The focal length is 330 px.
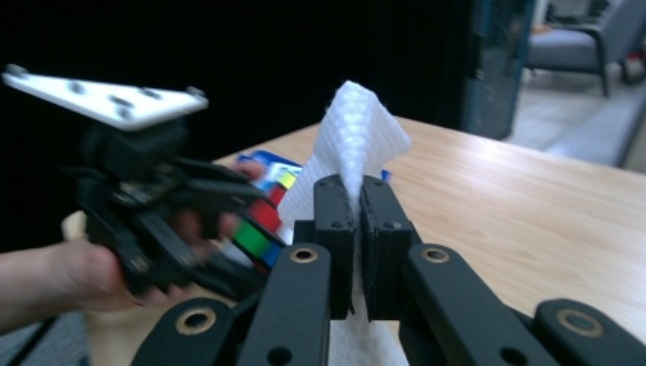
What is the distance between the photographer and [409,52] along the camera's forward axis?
1.463m

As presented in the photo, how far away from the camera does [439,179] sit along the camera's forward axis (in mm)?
461

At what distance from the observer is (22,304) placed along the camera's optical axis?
0.736ft

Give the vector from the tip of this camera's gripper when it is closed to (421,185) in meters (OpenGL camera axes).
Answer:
(0.126, 0.003, -0.337)

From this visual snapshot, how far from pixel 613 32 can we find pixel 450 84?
218.6cm

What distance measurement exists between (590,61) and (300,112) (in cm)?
260.6

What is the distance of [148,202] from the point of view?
0.192m

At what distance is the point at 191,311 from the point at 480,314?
0.048m

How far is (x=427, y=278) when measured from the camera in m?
0.063

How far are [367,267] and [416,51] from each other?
152.8 cm

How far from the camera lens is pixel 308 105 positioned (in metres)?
1.431

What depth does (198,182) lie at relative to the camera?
0.226m

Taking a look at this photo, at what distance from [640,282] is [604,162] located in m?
1.861

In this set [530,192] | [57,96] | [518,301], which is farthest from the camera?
[530,192]

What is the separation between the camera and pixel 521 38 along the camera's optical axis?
67.72 inches

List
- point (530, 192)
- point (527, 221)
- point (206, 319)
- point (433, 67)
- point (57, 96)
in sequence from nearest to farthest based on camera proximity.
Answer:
point (206, 319) → point (57, 96) → point (527, 221) → point (530, 192) → point (433, 67)

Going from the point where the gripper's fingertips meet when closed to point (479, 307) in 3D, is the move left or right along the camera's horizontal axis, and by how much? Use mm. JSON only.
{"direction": "right", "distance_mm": 17}

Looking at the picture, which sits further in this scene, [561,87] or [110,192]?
[561,87]

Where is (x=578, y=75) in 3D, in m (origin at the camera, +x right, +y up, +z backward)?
(2.513, 1.051, -3.219)

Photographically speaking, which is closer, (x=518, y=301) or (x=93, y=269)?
(x=93, y=269)

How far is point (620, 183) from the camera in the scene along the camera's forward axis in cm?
41.1

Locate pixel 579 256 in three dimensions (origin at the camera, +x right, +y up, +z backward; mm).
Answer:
(243, -70, -310)

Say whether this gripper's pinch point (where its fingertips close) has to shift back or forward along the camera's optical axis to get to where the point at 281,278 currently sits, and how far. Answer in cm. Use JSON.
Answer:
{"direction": "back", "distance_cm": 5.0}

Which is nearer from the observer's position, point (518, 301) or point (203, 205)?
point (203, 205)

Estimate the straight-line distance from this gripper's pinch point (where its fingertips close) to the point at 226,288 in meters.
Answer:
0.095

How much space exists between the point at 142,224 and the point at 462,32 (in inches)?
57.81

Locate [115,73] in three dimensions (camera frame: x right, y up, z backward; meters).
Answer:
(-0.603, 0.317, -0.959)
